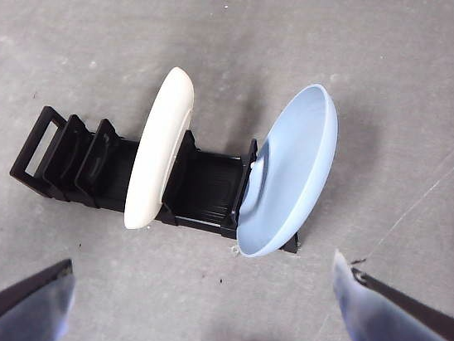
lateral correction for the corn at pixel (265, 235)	not in the image
